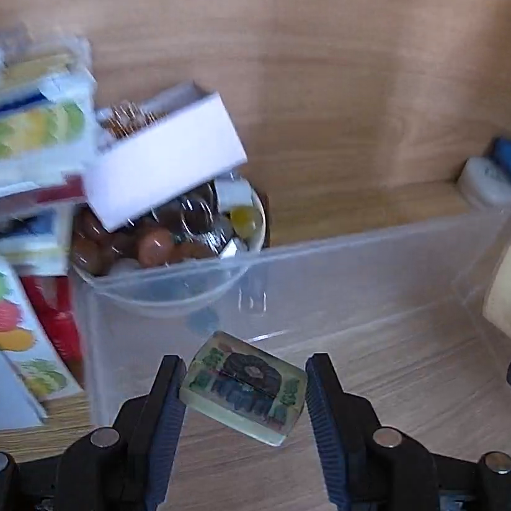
**Is the breadth of the patterned tile smaller than 2 cm?**
nope

**Need depth of the patterned tile from the camera. Answer in centimetres.**
The patterned tile sits 10.9 cm from the camera.

